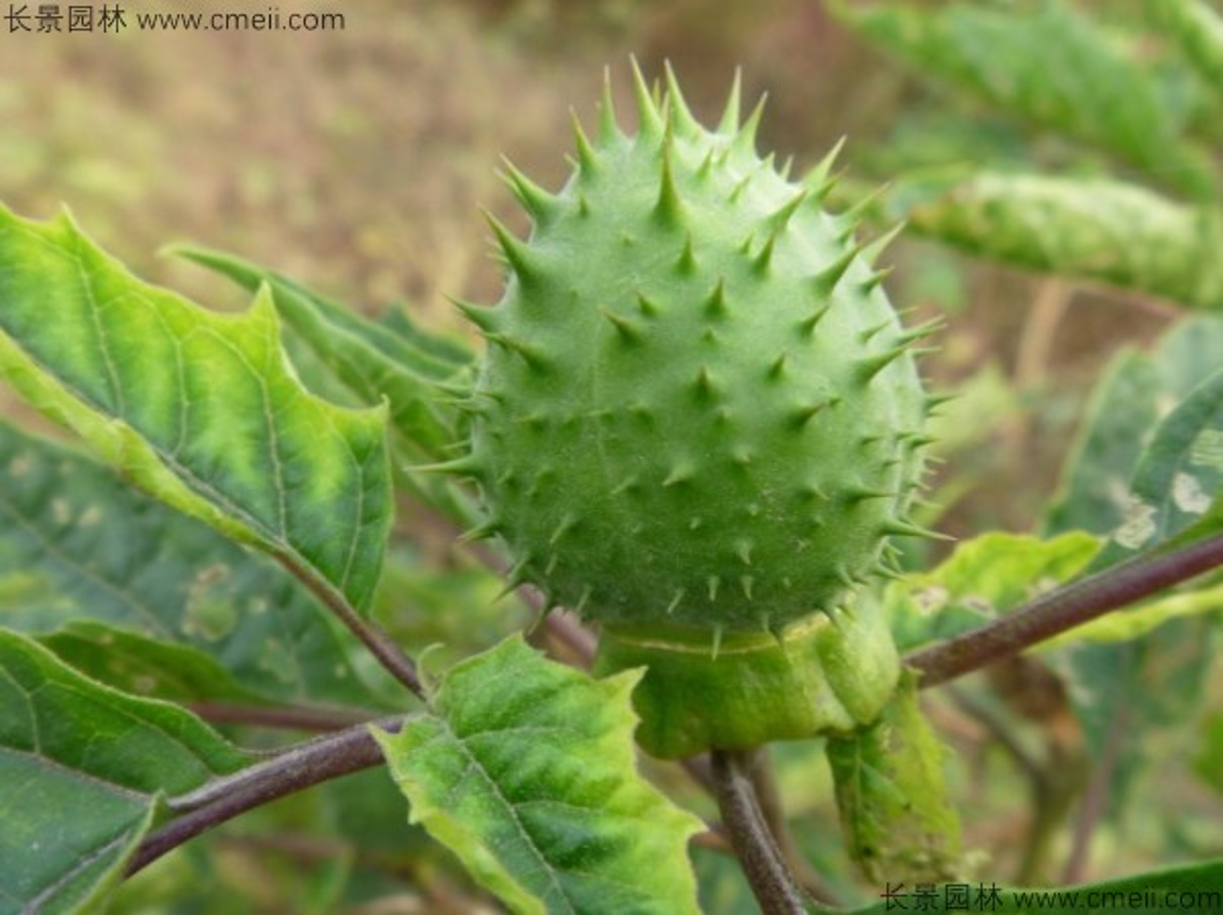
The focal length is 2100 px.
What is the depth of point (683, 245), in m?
0.148
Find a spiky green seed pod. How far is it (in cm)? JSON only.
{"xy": [694, 392], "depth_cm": 14.6}
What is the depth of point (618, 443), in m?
0.147
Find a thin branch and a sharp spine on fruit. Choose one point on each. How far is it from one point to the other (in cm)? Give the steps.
Thin branch: pixel (263, 785), depth ≈ 15.3 cm
Sharp spine on fruit: pixel (647, 109), depth ≈ 15.5 cm
Offset across the image ≈ 5.7 cm
Depth offset = 15.5 - 15.3 = 0.2 cm
Distance = sqrt(offset across the image^2 + depth offset^2) = sqrt(5.7^2 + 0.2^2) = 5.7 cm
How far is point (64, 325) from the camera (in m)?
0.161
